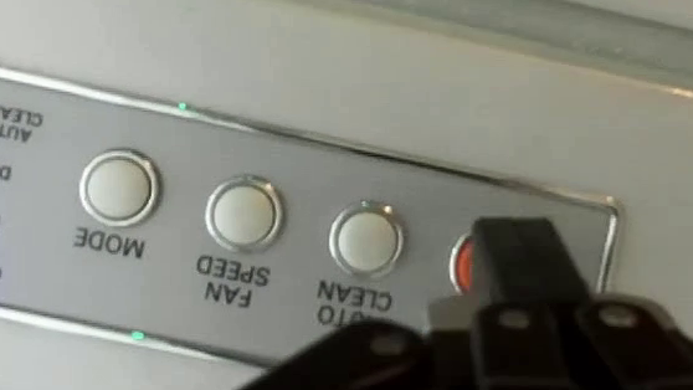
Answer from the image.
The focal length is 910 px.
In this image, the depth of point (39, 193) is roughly 7.4 inches.
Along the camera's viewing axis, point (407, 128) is 7.4 inches out.
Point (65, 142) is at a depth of 7.4 inches.
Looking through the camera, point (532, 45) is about 7.6 inches away.
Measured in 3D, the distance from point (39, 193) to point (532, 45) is 4.2 inches.
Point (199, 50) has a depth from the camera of 7.3 inches.
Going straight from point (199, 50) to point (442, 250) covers 2.6 inches.
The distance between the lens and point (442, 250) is 7.6 inches.
